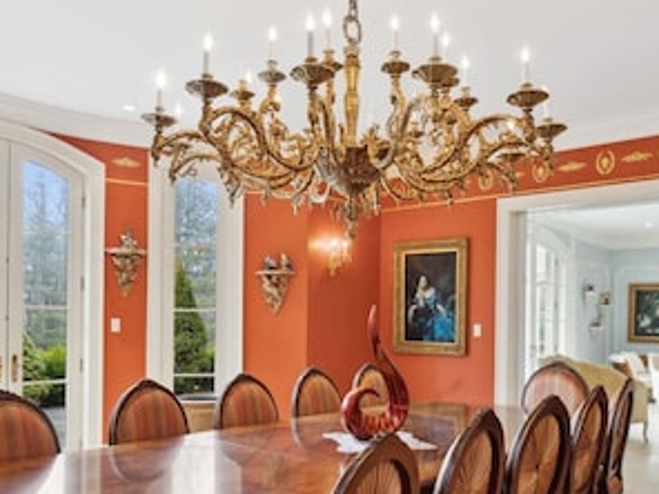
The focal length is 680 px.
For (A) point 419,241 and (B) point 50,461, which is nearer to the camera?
(B) point 50,461

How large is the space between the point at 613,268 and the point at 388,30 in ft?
29.8

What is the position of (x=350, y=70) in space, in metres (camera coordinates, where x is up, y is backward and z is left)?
(0.65, -2.62, -0.08)

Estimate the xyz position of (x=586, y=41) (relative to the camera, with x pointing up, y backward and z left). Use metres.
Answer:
(1.05, -3.69, -1.33)

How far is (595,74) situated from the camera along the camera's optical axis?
4183mm

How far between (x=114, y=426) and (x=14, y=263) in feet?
7.75

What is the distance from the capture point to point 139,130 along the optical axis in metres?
5.43

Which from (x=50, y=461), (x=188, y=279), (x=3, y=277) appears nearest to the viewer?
(x=50, y=461)

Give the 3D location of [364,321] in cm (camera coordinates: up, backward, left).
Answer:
(-72, -636, -32)

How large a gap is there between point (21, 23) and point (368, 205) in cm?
206

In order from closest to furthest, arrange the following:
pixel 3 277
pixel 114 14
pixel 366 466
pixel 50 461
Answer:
1. pixel 366 466
2. pixel 50 461
3. pixel 114 14
4. pixel 3 277

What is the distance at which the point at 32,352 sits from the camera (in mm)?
4868

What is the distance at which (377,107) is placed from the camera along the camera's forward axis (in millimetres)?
4871

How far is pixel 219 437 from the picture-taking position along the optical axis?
118 inches

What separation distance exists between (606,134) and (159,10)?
11.3ft

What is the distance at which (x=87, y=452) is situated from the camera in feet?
8.53

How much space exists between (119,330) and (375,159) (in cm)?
336

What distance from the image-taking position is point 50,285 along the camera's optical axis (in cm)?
503

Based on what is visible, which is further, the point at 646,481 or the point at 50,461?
the point at 646,481

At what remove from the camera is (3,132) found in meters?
4.77

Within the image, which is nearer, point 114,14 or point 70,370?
point 114,14

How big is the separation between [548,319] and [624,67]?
5.74 m

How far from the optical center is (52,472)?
2.27m
